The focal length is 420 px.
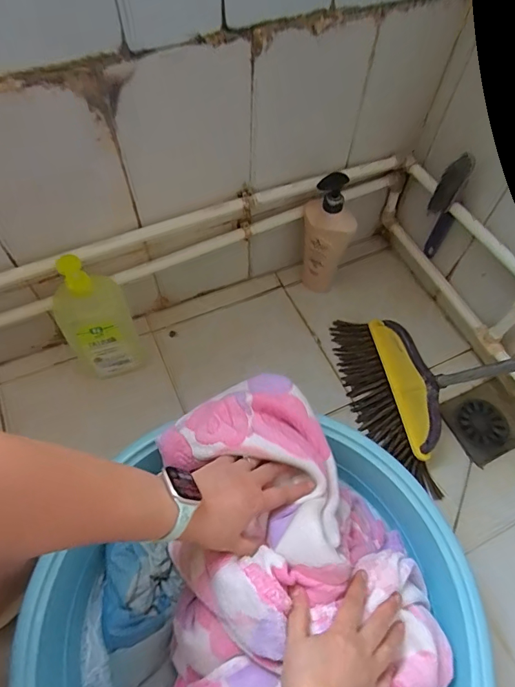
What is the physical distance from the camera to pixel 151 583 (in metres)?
0.558

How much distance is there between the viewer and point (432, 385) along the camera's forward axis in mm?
706

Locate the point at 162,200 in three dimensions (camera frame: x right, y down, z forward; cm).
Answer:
(-16.9, -25.6, 75.5)

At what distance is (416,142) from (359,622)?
798mm

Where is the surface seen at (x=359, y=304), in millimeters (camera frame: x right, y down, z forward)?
(225, -86, 933)

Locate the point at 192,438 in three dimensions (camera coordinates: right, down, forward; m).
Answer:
(-0.083, 0.121, 0.537)

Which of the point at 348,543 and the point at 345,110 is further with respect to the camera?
the point at 345,110

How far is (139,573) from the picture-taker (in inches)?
21.75

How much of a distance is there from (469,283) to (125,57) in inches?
27.48

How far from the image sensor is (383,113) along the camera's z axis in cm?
73.8

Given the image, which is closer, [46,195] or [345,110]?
[46,195]

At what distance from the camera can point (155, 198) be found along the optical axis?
0.747 metres

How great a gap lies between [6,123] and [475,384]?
873 millimetres

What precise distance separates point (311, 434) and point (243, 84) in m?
0.513

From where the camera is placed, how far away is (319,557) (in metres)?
0.456

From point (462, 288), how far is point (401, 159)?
283 millimetres

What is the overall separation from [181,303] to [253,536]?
543mm

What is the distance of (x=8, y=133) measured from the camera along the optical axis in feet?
1.643

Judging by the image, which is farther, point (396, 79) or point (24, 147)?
point (396, 79)

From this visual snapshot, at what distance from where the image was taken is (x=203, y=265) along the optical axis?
0.857 meters

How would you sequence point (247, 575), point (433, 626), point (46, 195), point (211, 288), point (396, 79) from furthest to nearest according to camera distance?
point (211, 288), point (396, 79), point (46, 195), point (433, 626), point (247, 575)

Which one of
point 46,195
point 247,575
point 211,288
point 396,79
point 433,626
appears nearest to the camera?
point 247,575

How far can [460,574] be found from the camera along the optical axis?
1.731 ft
